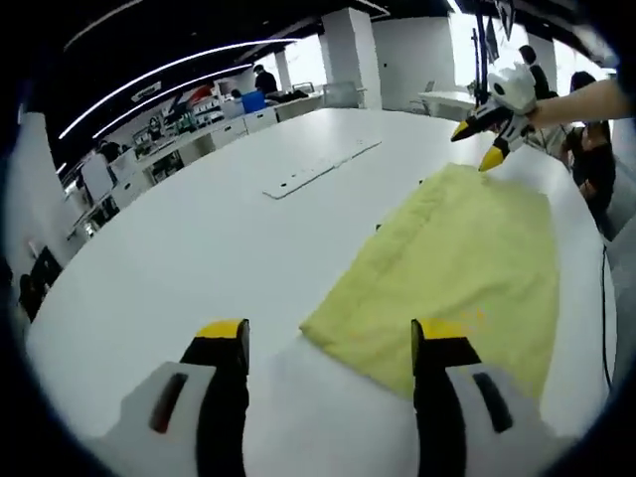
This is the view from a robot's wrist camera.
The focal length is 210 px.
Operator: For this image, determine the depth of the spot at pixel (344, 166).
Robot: approx. 370 millimeters
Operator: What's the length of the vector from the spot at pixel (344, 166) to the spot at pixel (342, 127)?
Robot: approx. 315 millimeters
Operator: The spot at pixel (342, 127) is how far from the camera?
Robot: approx. 603 millimeters
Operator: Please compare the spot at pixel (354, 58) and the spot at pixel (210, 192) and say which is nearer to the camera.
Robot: the spot at pixel (210, 192)
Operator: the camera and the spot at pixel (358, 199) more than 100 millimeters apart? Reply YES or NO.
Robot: YES
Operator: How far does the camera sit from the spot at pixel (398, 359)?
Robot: approx. 119 millimeters
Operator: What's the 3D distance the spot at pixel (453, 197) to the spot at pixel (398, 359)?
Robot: approx. 225 millimeters
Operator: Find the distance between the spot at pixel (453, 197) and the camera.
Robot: approx. 248 millimeters
